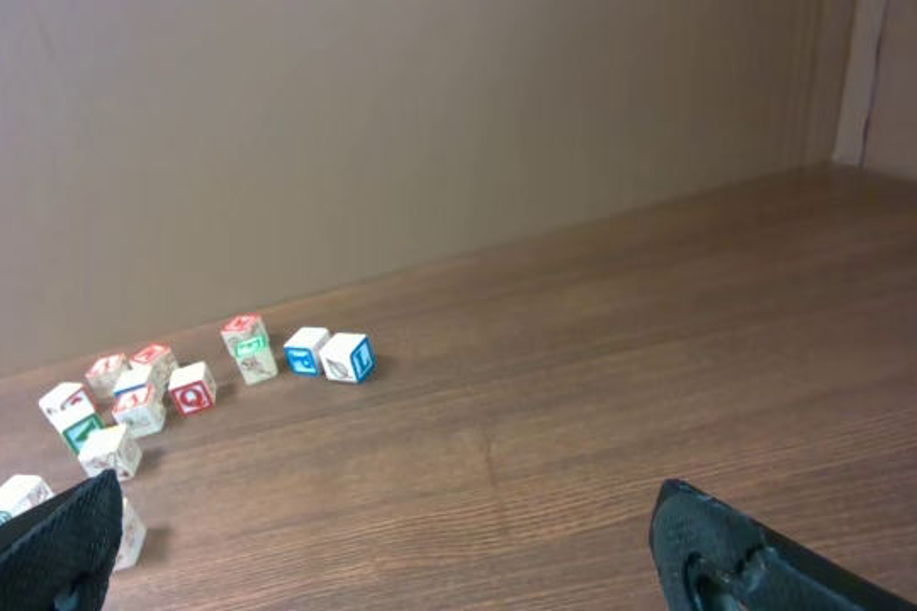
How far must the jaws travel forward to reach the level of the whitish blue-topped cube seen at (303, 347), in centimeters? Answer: 34.3 cm
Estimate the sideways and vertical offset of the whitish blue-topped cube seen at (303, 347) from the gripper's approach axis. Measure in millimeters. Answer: 75 mm left / 159 mm down
